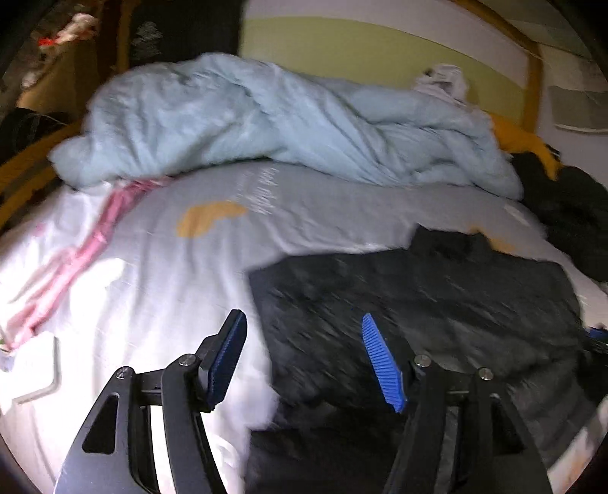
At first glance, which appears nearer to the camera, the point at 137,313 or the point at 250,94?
the point at 137,313

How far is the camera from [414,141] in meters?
0.535

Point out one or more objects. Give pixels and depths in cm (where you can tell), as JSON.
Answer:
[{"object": "crumpled light-blue duvet", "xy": [285, 122], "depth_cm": 50.6}, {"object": "pink cloth strip", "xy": [95, 236]}, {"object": "black quilted puffer jacket", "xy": [437, 304]}, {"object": "bed sheet", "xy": [152, 266], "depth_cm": 29.1}]

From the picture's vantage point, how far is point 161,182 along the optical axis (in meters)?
0.489

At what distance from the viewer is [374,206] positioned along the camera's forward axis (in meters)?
0.475

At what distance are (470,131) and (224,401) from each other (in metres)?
0.827

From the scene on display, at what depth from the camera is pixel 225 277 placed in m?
0.291

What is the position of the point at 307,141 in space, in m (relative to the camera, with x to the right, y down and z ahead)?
(0.011, -0.268, 0.514)

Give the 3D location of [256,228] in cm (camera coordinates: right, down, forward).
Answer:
(-7.5, -4.3, 38.1)

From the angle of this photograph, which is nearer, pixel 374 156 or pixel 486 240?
pixel 486 240

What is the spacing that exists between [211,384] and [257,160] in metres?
0.632

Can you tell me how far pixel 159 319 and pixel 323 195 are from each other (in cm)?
39.7

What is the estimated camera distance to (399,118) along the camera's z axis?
52.1cm

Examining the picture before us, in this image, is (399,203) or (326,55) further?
(326,55)

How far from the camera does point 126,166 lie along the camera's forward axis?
0.370m

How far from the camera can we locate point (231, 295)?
0.269m

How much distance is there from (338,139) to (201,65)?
44.7 centimetres

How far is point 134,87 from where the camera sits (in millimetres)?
365
